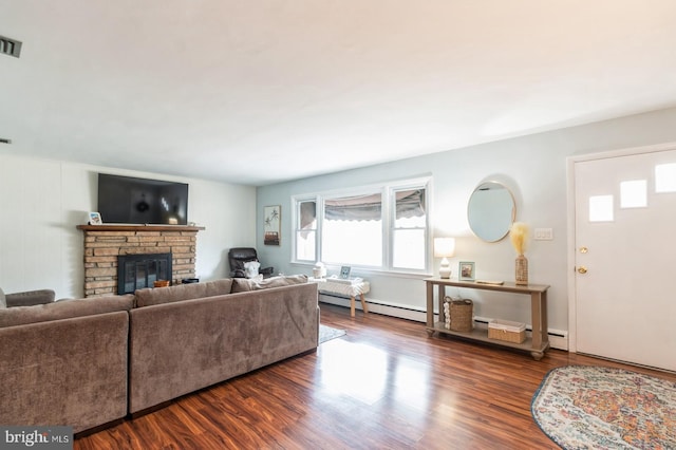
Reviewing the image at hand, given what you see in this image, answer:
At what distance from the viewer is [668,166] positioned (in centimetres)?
283

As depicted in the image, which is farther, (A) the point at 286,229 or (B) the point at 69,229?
(A) the point at 286,229

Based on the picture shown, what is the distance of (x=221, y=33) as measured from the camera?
1758 millimetres

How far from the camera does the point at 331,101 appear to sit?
2.68 meters

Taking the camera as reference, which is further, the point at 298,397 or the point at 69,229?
the point at 69,229

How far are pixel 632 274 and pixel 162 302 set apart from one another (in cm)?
417

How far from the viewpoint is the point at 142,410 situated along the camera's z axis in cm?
212

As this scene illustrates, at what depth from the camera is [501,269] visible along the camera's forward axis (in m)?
3.71

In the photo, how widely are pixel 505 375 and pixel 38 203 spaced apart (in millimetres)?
6424

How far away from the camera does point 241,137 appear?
3.67 meters

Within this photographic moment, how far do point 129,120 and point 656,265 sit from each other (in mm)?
5231

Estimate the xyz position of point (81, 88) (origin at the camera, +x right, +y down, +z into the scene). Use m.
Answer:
(-2.00, -1.07, 2.42)

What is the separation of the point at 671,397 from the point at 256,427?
9.90ft

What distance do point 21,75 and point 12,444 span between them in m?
2.36

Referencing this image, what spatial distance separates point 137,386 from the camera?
6.84ft

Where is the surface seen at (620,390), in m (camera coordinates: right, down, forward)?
(2.21, 1.29, 2.43)

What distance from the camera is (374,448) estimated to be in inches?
70.2

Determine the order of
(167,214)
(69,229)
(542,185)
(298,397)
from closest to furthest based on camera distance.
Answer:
1. (298,397)
2. (542,185)
3. (69,229)
4. (167,214)

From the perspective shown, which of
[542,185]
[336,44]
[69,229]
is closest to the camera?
[336,44]

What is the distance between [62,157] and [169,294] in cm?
389

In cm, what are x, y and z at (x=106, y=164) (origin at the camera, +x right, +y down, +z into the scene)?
(-375, -98, 502)

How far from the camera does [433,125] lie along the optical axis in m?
3.22
